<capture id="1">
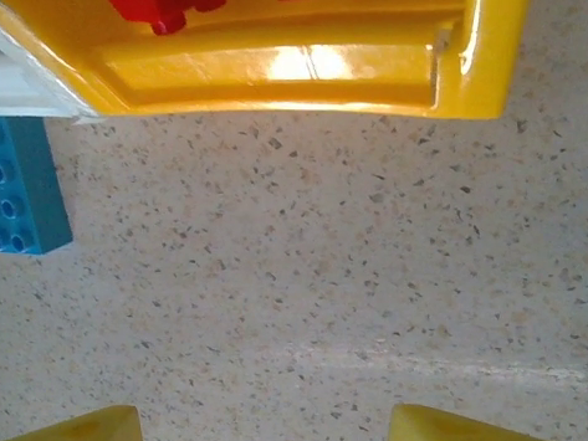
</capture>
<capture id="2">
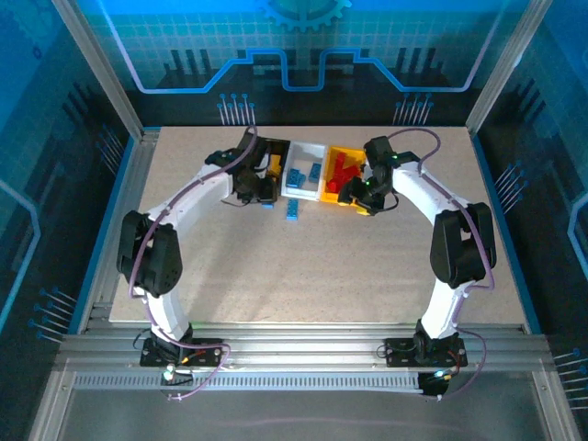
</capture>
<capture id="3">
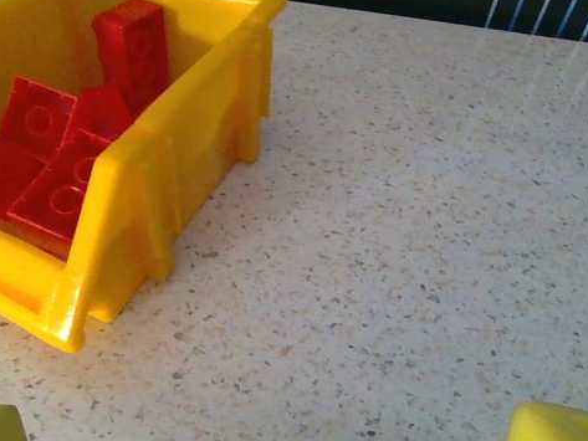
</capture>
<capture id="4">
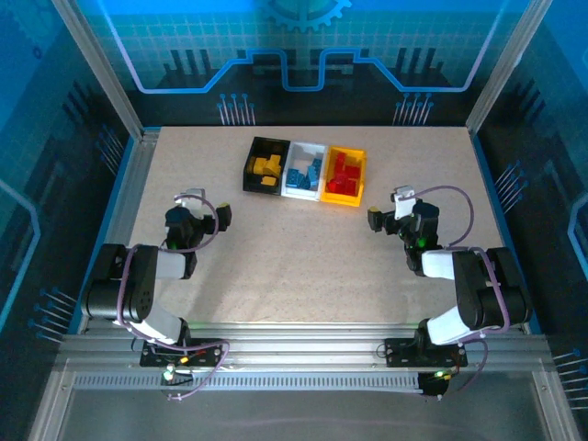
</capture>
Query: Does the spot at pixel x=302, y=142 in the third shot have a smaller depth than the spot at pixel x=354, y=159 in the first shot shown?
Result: No
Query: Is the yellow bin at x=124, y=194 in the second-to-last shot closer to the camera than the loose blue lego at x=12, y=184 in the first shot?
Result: Yes
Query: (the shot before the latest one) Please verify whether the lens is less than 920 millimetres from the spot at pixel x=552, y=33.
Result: Yes
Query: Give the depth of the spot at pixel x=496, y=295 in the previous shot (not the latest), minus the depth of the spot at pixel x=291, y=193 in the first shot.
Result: 43 millimetres
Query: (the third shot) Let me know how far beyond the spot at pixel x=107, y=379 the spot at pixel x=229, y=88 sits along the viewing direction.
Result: 38 millimetres
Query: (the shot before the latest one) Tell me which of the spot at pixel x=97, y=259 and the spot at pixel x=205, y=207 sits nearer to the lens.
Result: The spot at pixel x=97, y=259
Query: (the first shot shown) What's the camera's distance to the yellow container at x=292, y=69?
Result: 122 millimetres
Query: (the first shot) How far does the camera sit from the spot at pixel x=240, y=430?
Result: 224 millimetres
